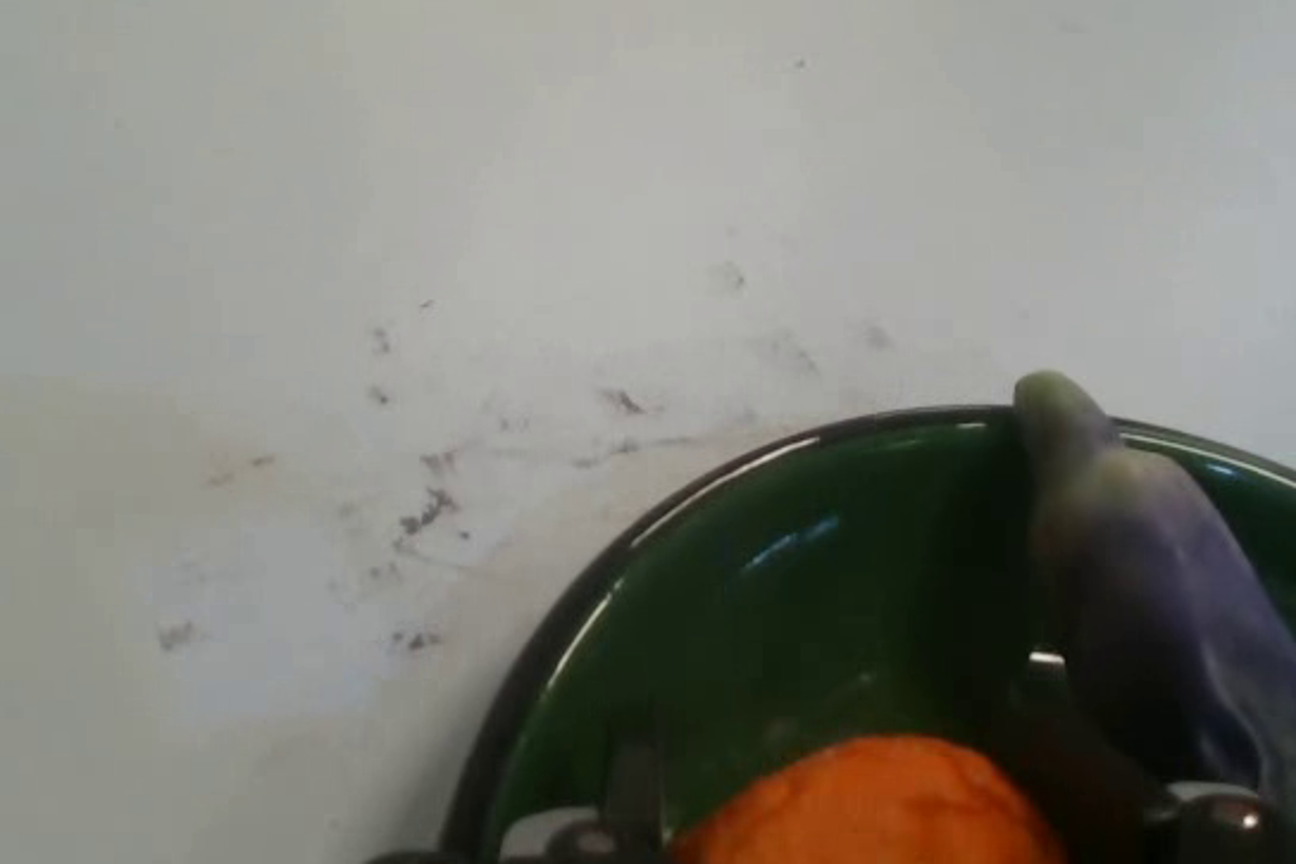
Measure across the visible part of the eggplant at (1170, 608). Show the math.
True size ≈ 3.2 cm
Edge pixels: (1067, 671), (1249, 562)
Apparent size = √((1249 − 1067)² + (671 − 562)²) = 212 px
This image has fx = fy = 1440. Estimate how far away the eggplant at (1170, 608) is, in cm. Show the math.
Distance from the camera = focal length × true size / apparent size = 1440 × 3.2 / 212 = 21.7 cm
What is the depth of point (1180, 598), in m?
0.22
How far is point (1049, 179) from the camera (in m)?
0.36
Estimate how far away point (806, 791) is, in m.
0.17
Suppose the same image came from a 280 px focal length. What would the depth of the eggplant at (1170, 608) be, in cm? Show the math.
Distance from the camera = focal length × true size / apparent size = 280 × 3.2 / 212 = 4.2 cm
